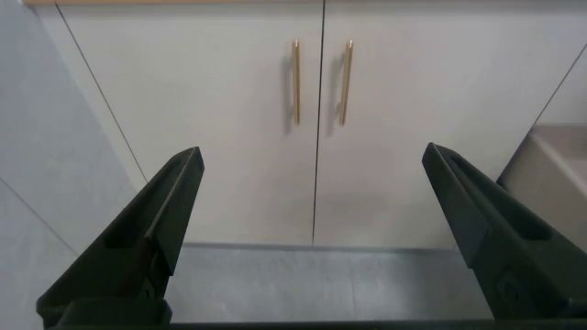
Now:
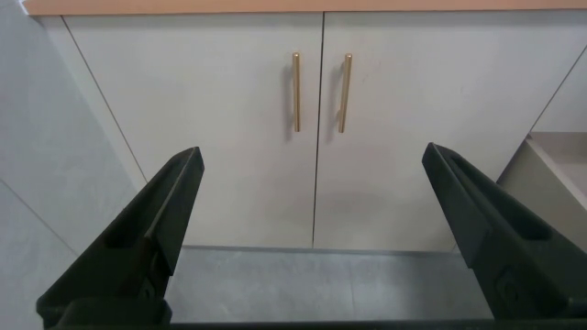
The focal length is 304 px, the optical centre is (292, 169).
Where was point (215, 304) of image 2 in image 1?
[213, 303]
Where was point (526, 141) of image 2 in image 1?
[530, 135]
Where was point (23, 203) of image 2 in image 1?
[16, 196]
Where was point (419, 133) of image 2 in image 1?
[421, 126]
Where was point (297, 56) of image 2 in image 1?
[297, 46]
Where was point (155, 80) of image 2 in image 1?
[152, 71]
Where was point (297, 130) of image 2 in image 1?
[297, 123]
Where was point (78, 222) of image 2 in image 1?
[73, 217]
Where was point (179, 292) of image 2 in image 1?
[177, 291]
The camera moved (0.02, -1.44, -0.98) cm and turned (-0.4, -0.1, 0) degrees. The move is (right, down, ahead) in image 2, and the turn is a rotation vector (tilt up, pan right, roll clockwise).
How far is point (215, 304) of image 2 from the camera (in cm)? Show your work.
Match in image 1: (213, 303)
Lens distortion: small
Without the rotation = (213, 303) rotated by (0.4, 0.1, 0) degrees = (214, 300)
Shift in y = 300 − 304 = -4 px, too small to triangulate
Depth by eye ≈ 85.8 cm
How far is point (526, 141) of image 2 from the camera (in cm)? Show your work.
Match in image 1: (530, 135)
Lens distortion: small
Without the rotation = (530, 135) rotated by (0.4, 0.1, 0) degrees = (531, 133)
Shift in y = 133 − 141 = -8 px, too small to triangulate
Depth by eye ≈ 58.1 cm
